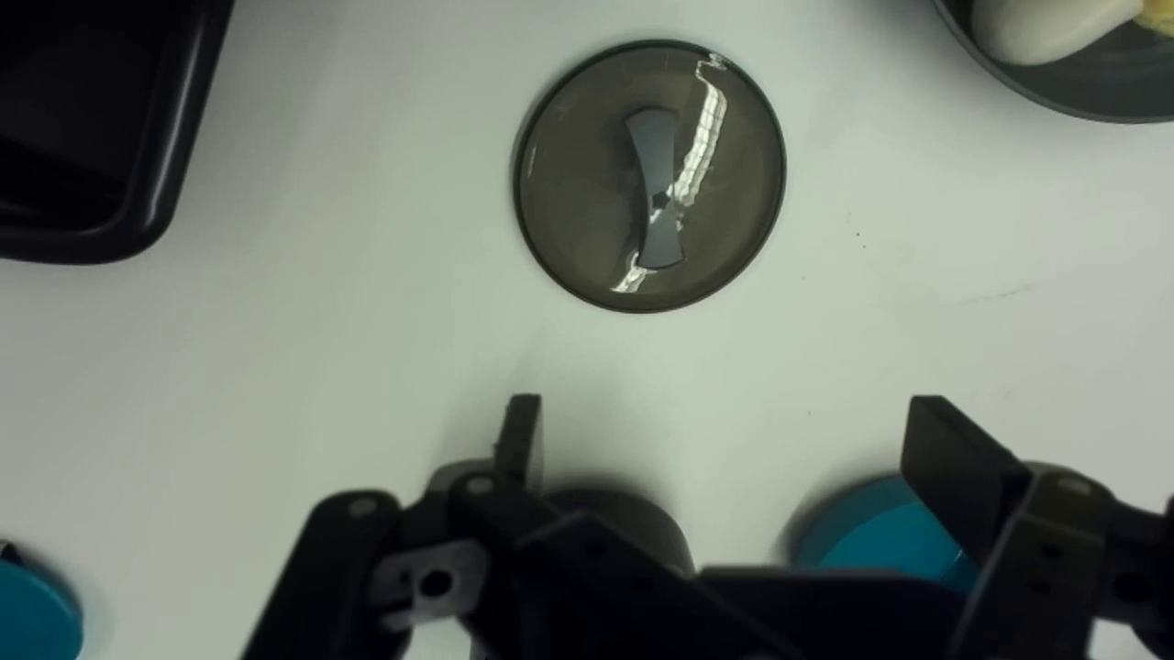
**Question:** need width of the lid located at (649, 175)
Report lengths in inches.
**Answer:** 4.5

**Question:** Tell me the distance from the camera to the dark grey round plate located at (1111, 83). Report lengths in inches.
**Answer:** 10.0

